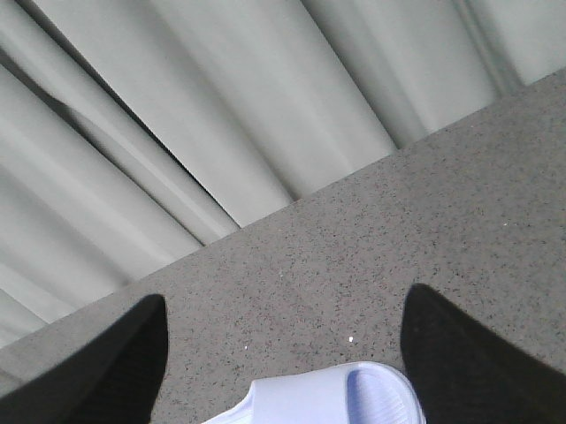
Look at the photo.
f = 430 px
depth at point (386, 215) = 20 inches
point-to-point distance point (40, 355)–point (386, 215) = 25 inches
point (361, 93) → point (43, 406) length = 21 inches
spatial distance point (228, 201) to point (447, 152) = 12 inches
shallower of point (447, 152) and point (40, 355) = point (447, 152)
